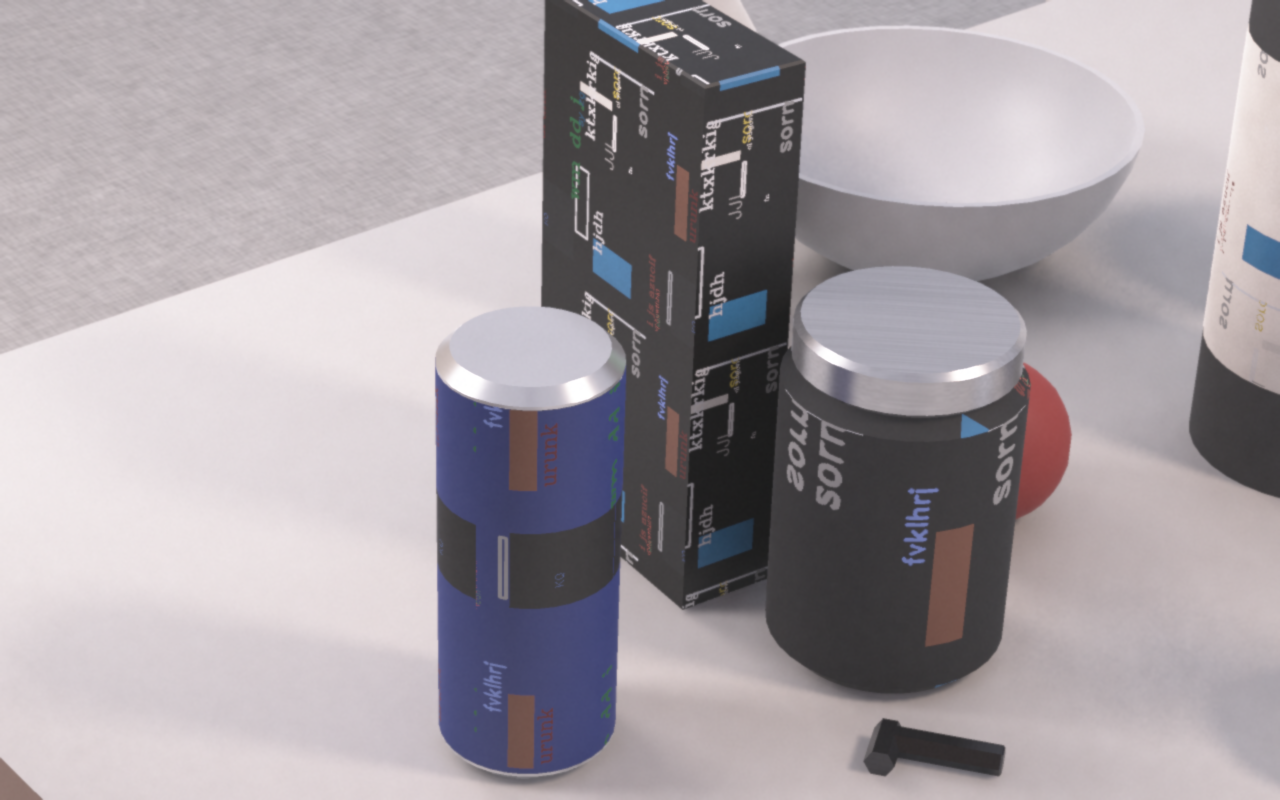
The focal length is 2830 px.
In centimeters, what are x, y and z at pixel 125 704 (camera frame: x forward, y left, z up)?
(85.9, 15.6, -9.2)

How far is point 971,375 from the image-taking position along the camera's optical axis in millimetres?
818

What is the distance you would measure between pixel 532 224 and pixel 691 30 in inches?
11.74

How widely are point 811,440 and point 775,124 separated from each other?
0.094 metres

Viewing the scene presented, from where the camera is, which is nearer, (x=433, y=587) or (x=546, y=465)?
(x=546, y=465)

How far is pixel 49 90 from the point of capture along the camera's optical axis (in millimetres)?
2790

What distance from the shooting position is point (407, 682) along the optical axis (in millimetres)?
873

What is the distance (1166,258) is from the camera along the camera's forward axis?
1129 mm

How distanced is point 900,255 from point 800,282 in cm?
5.6

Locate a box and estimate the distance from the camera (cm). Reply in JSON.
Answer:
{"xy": [678, 263], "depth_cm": 85.4}

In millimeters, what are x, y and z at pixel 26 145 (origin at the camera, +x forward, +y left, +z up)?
(2683, 581, 241)

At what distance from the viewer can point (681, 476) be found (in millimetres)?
887

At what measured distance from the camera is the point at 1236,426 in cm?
97.8

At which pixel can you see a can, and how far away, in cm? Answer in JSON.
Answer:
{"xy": [528, 538], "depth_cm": 78.6}

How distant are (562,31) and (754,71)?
7.8 centimetres

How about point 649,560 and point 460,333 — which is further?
point 649,560

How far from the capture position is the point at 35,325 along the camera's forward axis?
2.388 m

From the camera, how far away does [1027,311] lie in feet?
3.570

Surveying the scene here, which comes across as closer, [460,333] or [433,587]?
[460,333]
